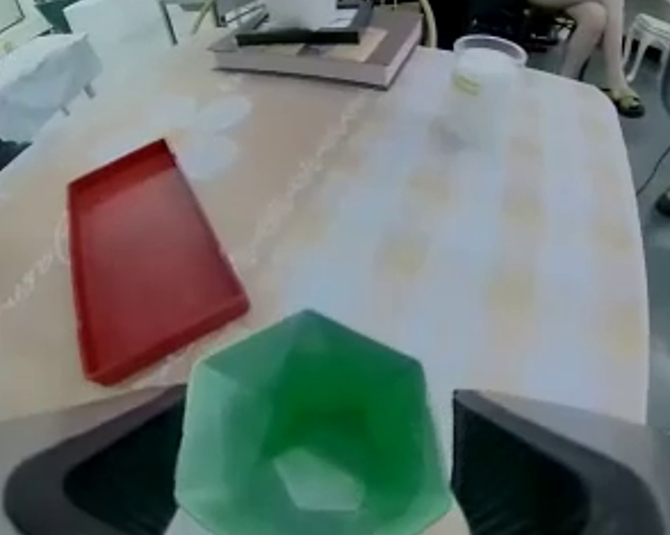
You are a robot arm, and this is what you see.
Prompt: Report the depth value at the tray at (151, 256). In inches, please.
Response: I'd say 8.7 in.

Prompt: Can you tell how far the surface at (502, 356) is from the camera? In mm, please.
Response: Somewhere near 173 mm.

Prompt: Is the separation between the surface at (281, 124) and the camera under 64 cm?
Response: Yes.

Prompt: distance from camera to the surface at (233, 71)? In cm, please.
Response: 37.3 cm from the camera.

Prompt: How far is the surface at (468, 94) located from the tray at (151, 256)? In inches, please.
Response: About 10.2 in, straight-line.

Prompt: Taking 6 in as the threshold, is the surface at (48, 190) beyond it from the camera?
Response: Yes.

